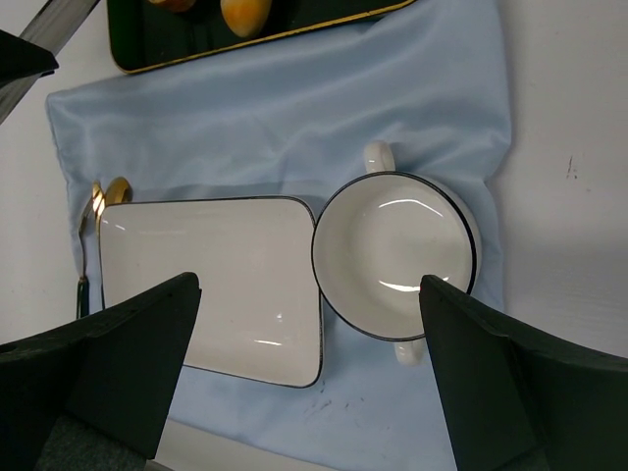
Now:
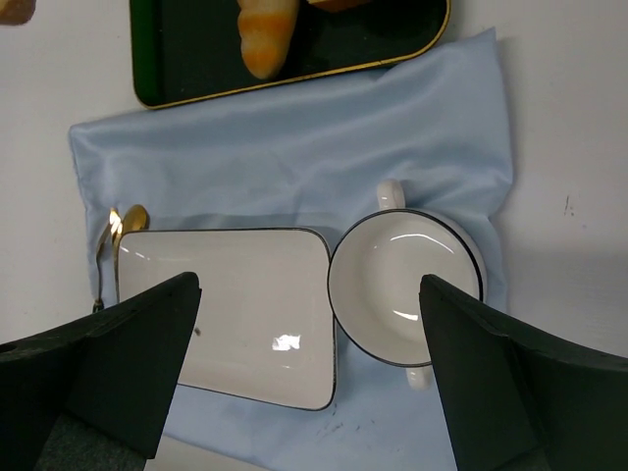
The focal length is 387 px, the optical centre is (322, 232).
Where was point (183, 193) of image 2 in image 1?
[166, 163]
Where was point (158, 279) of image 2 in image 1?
[141, 253]
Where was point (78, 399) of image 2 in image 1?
on the gripper
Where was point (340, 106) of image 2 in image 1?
[326, 64]
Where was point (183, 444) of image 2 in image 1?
[171, 423]
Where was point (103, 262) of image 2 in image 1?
[86, 237]
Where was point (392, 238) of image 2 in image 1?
[380, 205]
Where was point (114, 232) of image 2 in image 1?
[97, 206]
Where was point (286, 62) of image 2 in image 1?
[269, 16]
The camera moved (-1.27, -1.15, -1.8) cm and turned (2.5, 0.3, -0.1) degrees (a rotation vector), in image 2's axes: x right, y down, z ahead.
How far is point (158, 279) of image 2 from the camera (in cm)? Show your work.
Match in image 1: (141, 253)
Lens distortion: small
Without the rotation = (141, 253) rotated by (-2.5, -0.3, 0.1) degrees = (138, 270)
Shift in x = 138 - 158 = -20 px
Pixels from centre = 138 - 322 = -184 px
Depth = (focal length * move right - pixels from centre * move ahead) / shift = (387 * (-1.27) - (-184) * (-1.8)) / (-20) = (-491.49 - 331.2) / (-20) = -822.69 / (-20) = 41.1 cm
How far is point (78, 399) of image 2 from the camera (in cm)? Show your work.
Match in image 1: it moves with the camera, so can't triangulate
Estimated depth ≈ 8.0 cm
